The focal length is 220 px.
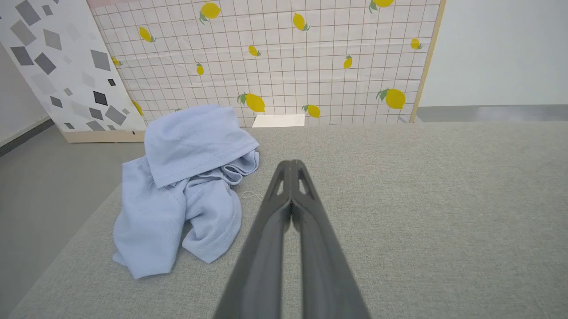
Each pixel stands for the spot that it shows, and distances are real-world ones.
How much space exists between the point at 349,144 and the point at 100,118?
1.277 metres

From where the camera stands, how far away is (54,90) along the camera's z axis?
0.992 meters

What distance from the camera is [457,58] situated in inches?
36.81

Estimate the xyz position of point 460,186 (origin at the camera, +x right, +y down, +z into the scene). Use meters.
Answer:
(0.231, 0.048, 0.275)

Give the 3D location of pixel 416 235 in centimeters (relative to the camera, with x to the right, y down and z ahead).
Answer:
(14.2, 9.2, 22.7)

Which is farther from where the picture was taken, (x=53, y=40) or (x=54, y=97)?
(x=54, y=97)

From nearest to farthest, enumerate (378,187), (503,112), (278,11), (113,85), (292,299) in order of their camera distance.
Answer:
(292,299)
(378,187)
(278,11)
(113,85)
(503,112)

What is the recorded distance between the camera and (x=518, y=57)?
90.3 centimetres

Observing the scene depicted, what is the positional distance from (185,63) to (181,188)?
785mm

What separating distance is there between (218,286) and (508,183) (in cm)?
37.6

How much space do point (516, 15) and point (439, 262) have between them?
3.940ft

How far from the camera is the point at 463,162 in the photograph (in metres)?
0.311

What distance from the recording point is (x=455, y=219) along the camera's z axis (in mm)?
236

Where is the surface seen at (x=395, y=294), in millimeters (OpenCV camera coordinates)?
(100, 130, 187)

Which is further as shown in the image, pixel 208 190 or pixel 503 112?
pixel 503 112

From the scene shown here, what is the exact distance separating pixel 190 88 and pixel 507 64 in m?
1.424

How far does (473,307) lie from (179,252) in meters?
0.287

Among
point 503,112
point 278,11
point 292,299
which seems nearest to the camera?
point 292,299

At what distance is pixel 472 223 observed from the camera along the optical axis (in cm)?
23.1

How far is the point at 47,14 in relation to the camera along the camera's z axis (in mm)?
782

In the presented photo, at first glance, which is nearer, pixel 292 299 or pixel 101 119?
pixel 292 299

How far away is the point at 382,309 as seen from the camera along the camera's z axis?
0.179 meters

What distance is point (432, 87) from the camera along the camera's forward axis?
1.019m
